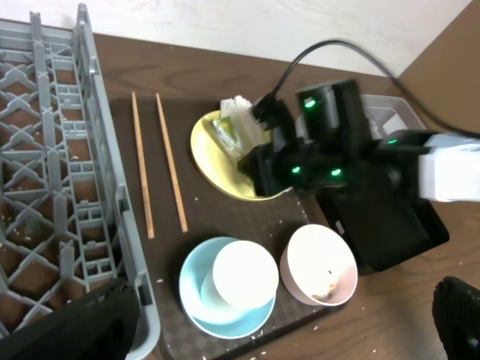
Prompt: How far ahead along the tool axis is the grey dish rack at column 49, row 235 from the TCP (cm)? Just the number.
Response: 21.9

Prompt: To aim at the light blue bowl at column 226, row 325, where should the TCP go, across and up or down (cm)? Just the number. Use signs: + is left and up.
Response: (6.6, -25.9)

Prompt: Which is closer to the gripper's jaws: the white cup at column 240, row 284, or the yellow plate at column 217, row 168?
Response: white cup

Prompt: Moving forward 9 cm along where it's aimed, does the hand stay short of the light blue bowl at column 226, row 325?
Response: Yep.

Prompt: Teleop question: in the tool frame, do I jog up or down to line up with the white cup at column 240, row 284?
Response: down

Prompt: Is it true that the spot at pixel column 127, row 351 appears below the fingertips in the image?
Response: Yep.

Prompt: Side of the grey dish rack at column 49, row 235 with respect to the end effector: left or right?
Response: left

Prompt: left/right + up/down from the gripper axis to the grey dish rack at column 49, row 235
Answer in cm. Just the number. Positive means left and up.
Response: (25.5, -13.8)

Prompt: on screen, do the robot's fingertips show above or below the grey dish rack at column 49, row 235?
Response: Below.

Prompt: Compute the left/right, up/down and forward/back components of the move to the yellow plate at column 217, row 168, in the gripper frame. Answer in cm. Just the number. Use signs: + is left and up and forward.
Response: (10.2, -13.8, 40.2)

